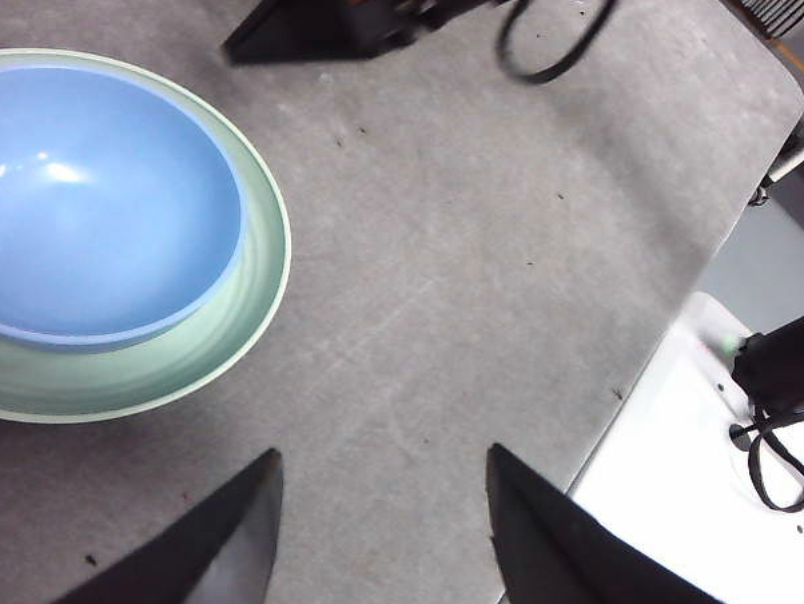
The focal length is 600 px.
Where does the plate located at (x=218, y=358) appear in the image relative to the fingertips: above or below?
above
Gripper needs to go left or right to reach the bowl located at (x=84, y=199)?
left
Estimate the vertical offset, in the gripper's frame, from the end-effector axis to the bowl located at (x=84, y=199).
22 mm up
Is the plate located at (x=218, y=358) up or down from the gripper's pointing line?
down
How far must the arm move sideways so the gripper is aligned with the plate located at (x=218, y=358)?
75 mm left
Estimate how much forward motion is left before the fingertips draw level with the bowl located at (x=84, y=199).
approximately 191 mm
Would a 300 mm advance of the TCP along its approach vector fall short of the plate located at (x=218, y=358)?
no
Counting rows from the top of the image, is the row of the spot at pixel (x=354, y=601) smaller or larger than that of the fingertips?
larger
